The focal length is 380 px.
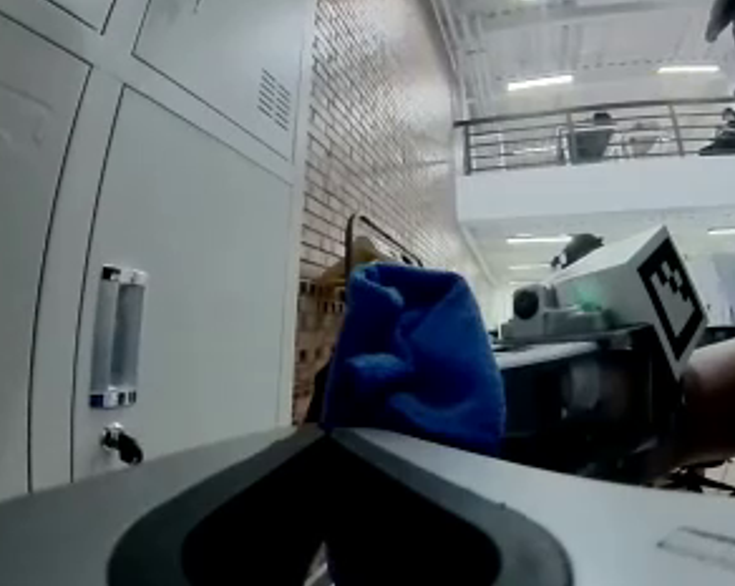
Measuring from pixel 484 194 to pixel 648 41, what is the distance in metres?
3.25

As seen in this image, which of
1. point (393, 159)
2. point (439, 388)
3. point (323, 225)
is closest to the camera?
point (439, 388)

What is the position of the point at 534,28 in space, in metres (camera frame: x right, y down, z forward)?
(2.294, -3.390, 4.133)

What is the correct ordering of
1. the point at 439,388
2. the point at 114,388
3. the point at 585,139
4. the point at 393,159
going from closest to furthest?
the point at 439,388
the point at 114,388
the point at 393,159
the point at 585,139

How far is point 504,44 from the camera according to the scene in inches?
173.61

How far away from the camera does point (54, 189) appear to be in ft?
0.64

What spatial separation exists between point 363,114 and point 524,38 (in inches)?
158.95

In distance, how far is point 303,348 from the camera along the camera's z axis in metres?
1.31

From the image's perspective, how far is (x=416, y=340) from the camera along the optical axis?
0.13m

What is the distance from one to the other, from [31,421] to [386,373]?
236 mm

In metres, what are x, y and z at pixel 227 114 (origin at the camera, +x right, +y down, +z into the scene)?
(-0.146, -0.188, 0.355)

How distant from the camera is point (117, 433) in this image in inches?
9.76

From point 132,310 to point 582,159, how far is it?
17.482 feet

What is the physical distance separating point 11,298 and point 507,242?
5.19m

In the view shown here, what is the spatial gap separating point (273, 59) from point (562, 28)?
5529 millimetres

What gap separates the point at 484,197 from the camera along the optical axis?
4.73 metres

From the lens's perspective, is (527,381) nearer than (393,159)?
Yes

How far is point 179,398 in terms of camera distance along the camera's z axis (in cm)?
31.0

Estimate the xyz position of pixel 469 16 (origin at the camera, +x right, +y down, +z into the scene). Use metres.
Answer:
(1.401, -3.513, 4.101)

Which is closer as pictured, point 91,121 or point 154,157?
point 91,121

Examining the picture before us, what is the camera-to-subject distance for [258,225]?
0.41m

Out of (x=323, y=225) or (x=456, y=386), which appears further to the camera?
(x=323, y=225)

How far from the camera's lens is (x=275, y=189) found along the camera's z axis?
0.44 m
